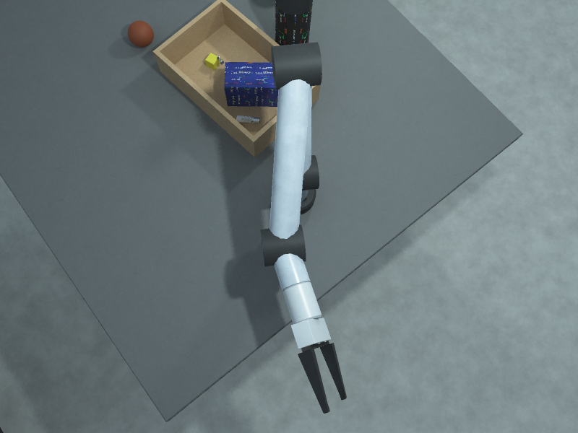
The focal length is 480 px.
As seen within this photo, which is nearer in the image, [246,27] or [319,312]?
[319,312]

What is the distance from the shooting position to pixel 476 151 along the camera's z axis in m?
1.047

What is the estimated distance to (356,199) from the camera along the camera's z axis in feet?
3.299

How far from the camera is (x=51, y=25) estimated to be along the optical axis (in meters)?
1.110

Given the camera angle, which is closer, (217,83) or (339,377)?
(339,377)

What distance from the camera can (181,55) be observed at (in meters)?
1.079

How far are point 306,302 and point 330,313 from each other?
34.60 inches

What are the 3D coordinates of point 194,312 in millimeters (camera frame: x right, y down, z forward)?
(-182, 185, 927)

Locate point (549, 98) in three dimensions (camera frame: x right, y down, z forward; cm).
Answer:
(101.2, -45.9, 186.4)

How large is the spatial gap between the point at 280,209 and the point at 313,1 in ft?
2.120

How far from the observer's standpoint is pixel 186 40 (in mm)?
1056

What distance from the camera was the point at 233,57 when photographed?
1.095m

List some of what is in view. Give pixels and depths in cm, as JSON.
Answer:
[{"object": "battery", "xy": [248, 120], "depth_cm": 103.5}, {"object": "block", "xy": [212, 61], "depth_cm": 106.4}, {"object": "ball", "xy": [140, 33], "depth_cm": 105.1}, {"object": "box", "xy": [250, 84], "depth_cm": 98.9}]

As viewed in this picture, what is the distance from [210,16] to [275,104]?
243mm

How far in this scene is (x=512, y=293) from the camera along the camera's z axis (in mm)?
1633

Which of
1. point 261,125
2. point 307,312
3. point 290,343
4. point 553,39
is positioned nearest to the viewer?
point 307,312

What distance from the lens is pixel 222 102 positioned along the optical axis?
3.478 ft

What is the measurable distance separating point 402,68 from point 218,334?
715 millimetres
